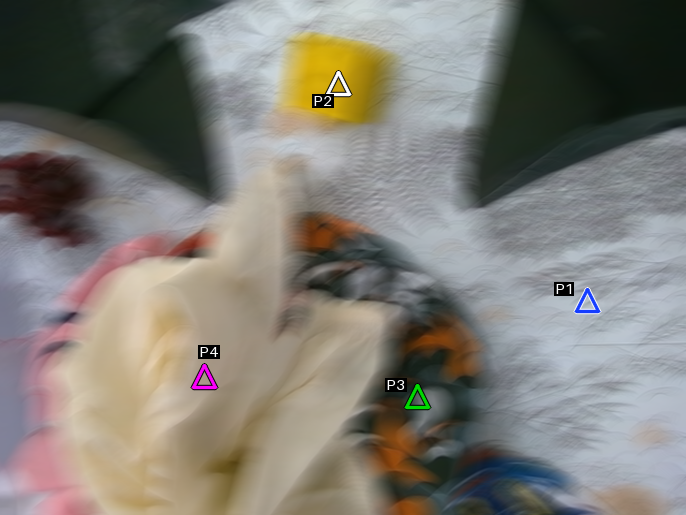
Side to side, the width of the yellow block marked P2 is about 2.8 in.
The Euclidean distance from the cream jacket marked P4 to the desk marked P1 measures 10.7 in.
